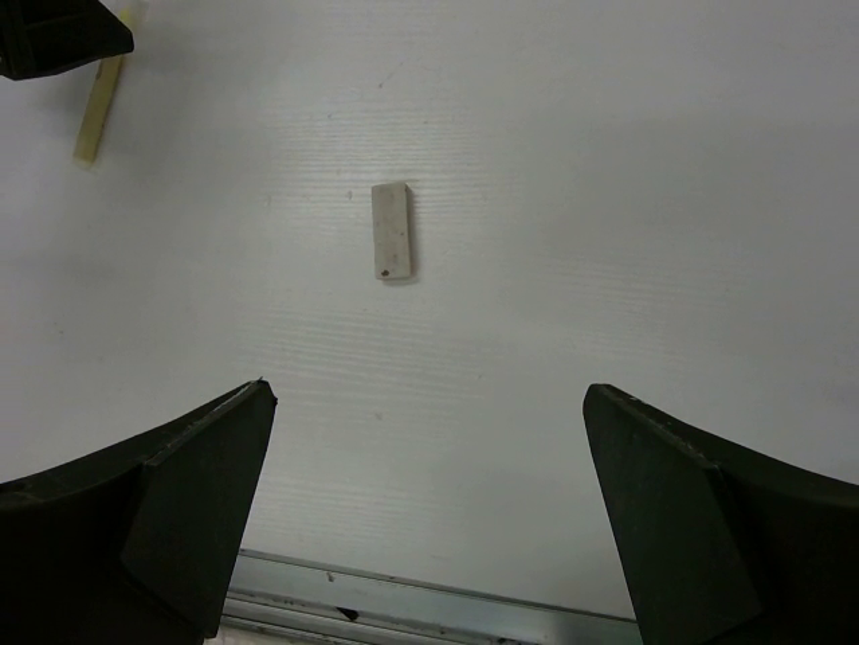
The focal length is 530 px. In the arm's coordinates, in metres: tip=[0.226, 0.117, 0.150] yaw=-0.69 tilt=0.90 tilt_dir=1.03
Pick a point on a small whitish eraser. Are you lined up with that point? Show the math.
Small whitish eraser: at (392, 235)
Going straight down, the gripper lands at: (477, 365)
Error right in the image ≈ -0.048 m
Error up in the image ≈ 0.073 m
Image right, in the arm's axes = (cos(yaw), sin(yaw)) = (cos(-0.69), sin(-0.69)) = (0.771, -0.637)
Image up, in the arm's axes = (-sin(yaw), cos(yaw)) = (0.637, 0.771)
Move = error right · image right + error up · image up = -0.048 · (0.771, -0.637) + 0.073 · (0.637, 0.771) = (0.009, 0.087) m
Target = tip + move = (0.226, 0.117) + (0.009, 0.087) = (0.235, 0.204) m
Distance to move = √(0.009² + 0.087²) = 0.087 m
Lined up (within 0.02 m)? 0.087 ≥ 0.02, so no
